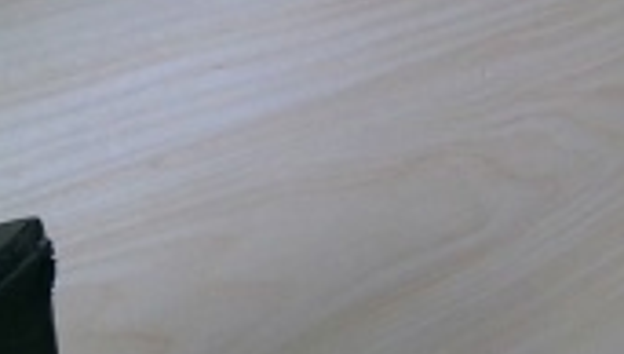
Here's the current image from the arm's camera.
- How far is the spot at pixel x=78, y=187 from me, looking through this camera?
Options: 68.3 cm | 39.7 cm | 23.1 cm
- 23.1 cm
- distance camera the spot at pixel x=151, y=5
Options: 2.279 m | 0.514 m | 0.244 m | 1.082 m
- 0.244 m
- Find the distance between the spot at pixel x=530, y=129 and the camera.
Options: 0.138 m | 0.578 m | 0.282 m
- 0.282 m
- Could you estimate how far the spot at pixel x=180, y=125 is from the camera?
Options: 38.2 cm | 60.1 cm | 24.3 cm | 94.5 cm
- 24.3 cm
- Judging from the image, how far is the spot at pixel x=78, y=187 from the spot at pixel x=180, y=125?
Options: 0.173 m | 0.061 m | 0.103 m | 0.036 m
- 0.036 m
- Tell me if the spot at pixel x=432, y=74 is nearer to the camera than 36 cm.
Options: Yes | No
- Yes
